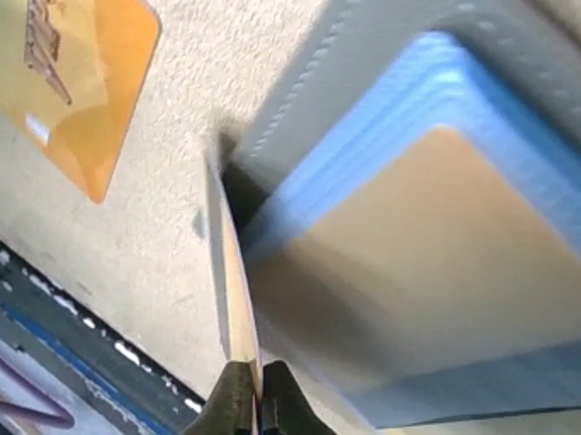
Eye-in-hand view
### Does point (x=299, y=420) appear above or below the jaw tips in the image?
below

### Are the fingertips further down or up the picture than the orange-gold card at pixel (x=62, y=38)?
down

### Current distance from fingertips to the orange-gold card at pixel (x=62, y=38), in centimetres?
8.7

